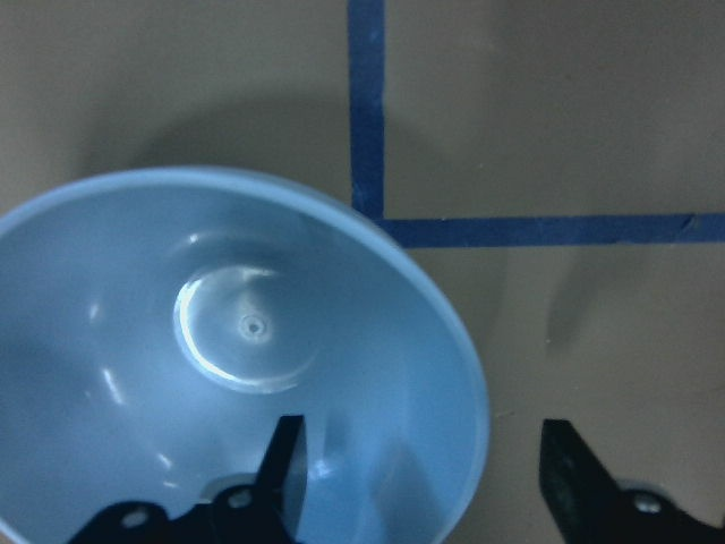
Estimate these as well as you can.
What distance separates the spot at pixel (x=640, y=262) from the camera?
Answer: About 0.179m.
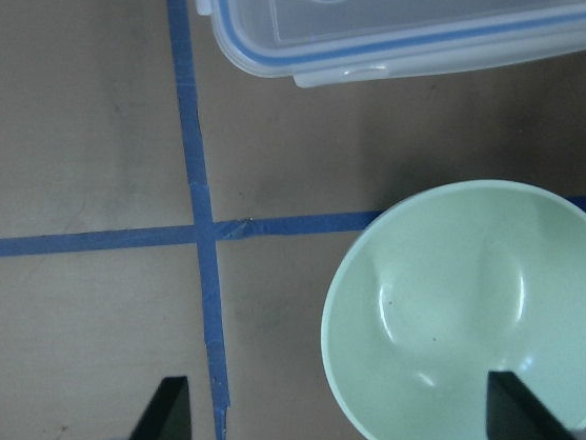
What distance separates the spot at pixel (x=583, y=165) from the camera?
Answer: About 0.252m.
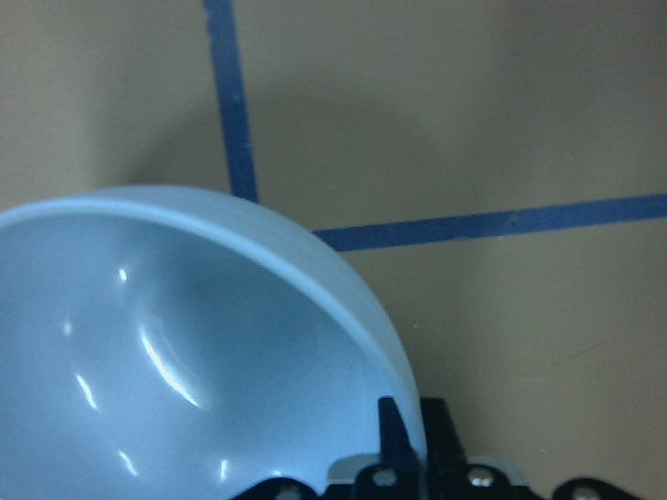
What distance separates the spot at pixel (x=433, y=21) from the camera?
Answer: About 0.196m.
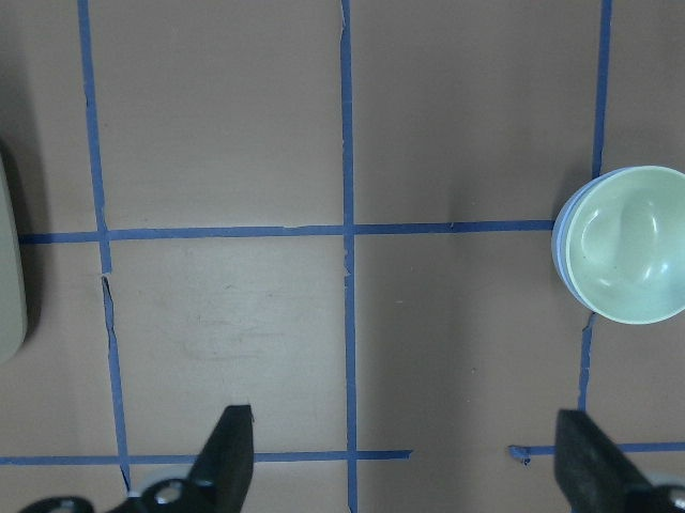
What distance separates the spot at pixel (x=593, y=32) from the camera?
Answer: About 0.465m.
